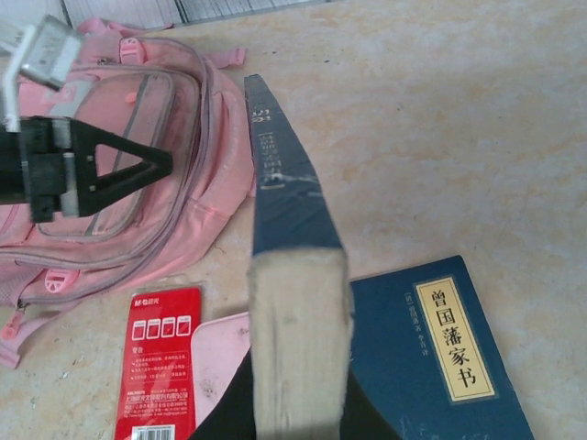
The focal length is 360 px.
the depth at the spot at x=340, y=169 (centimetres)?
37.9
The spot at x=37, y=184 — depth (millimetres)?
222
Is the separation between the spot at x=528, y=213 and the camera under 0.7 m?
Yes.
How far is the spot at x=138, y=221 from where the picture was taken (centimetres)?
36.1
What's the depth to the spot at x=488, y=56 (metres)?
0.383
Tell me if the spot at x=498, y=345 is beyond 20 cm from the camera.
Yes.
